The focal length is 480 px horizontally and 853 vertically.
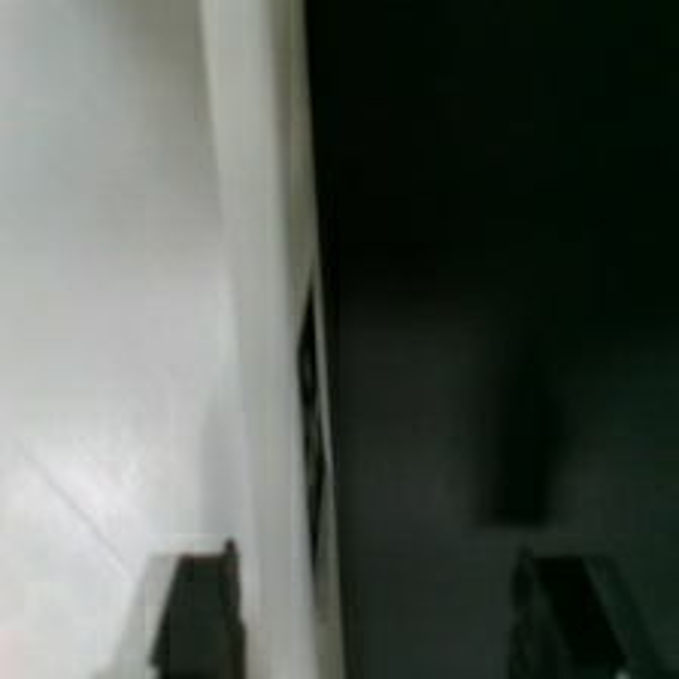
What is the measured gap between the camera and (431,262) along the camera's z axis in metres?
0.08

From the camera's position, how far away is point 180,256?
80 millimetres

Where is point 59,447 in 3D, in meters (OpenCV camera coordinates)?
(-0.053, 0.012, 0.089)

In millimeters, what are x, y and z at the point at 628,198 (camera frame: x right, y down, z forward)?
(47, -13, 79)

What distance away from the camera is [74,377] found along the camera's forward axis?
86mm

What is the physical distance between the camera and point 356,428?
8.9 centimetres

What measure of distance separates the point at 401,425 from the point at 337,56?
0.127 ft

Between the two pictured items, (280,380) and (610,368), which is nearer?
(280,380)

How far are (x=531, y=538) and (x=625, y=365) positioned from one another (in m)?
0.03

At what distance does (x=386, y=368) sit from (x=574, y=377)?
3.3cm

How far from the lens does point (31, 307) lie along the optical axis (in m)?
0.08

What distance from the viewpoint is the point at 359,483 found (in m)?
0.09

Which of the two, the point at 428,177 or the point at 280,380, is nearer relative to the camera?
the point at 280,380

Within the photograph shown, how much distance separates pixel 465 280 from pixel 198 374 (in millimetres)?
48

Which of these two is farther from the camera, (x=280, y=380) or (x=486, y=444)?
(x=486, y=444)

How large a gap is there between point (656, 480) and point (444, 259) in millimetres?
48

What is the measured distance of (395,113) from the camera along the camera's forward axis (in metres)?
0.08

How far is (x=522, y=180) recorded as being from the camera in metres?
0.08

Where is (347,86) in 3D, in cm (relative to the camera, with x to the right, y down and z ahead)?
(0.0, -2.2, 7.6)

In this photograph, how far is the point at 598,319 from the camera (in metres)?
0.08

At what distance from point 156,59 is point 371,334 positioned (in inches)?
1.68
